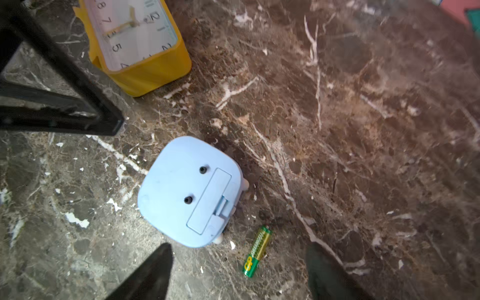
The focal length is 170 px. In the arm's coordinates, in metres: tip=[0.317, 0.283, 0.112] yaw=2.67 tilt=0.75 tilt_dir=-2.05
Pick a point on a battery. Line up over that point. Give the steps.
Battery: pixel (264, 234)
Going straight down, the gripper lands at: (238, 228)
Error right in the picture ≈ 0.027 m
Error up in the picture ≈ -0.005 m
Picture right, in the arm's axes = (cos(yaw), sin(yaw)) = (cos(2.67), sin(2.67)) = (-0.891, 0.454)
Picture up, in the arm's axes = (-sin(yaw), cos(yaw)) = (-0.454, -0.891)
Move = error right · picture right + error up · picture up = 0.027 · (-0.891, 0.454) + (-0.005) · (-0.454, -0.891) = (-0.022, 0.017) m
New position = tip + move = (0.317, 0.283) + (-0.022, 0.017) = (0.295, 0.300) m
Distance to move = √((-0.022)² + 0.017²) = 0.028 m
Lined up already (within 0.02 m)? 0.028 ≥ 0.02, so no
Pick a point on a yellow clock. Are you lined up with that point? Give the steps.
Yellow clock: pixel (139, 52)
Going straight down, the gripper lands at: (238, 228)
Error right in the picture ≈ -0.124 m
Error up in the picture ≈ 0.192 m
Picture right, in the arm's axes = (cos(yaw), sin(yaw)) = (cos(2.67), sin(2.67)) = (-0.891, 0.454)
Picture up, in the arm's axes = (-sin(yaw), cos(yaw)) = (-0.454, -0.891)
Move = error right · picture right + error up · picture up = -0.124 · (-0.891, 0.454) + 0.192 · (-0.454, -0.891) = (0.023, -0.227) m
New position = tip + move = (0.317, 0.283) + (0.023, -0.227) = (0.340, 0.056) m
Distance to move = √(0.023² + (-0.227)²) = 0.228 m
Lined up (within 0.02 m)? 0.228 ≥ 0.02, so no
